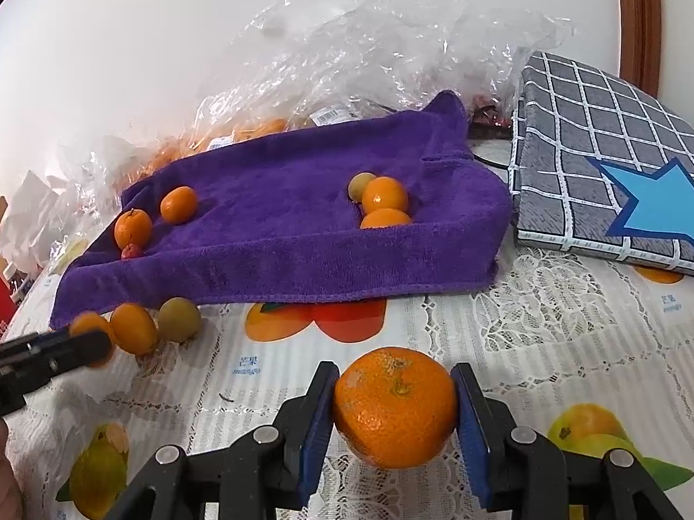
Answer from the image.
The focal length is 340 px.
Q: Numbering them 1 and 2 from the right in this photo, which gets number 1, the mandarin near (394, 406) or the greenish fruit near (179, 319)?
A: The mandarin
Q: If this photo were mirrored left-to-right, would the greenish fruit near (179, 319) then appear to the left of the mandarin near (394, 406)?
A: No
